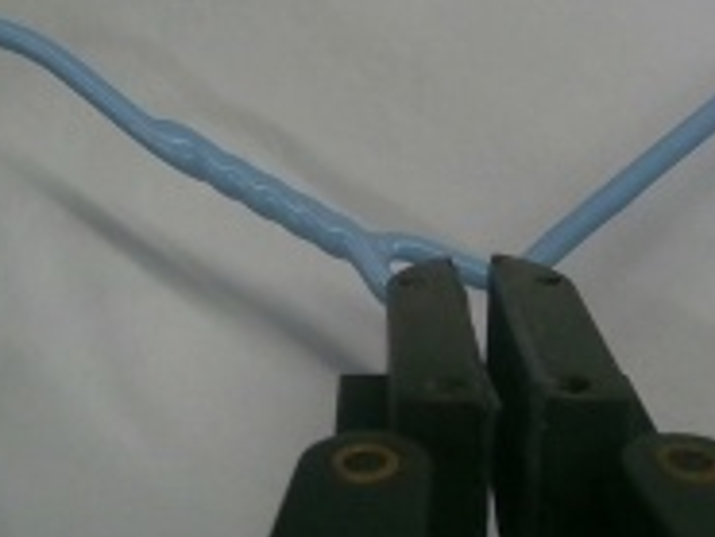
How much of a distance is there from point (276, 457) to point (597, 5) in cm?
10.4

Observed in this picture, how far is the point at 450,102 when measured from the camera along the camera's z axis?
0.157 metres

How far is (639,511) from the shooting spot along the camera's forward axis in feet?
0.212

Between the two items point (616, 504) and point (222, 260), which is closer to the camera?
point (616, 504)

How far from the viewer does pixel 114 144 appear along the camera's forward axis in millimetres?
161

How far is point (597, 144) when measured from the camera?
149 mm

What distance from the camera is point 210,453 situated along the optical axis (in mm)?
135

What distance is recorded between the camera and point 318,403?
136mm

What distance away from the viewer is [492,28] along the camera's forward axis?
162mm

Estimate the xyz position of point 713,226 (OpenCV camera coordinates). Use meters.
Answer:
(0.060, -0.007, 0.140)

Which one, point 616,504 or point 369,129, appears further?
point 369,129

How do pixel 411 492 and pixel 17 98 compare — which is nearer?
pixel 411 492

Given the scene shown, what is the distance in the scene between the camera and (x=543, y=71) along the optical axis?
0.157 m

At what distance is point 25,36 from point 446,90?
0.085 meters

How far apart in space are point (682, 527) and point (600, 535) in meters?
0.014

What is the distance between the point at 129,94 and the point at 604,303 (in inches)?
3.85

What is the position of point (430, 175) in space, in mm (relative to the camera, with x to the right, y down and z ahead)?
(13, -17, 151)
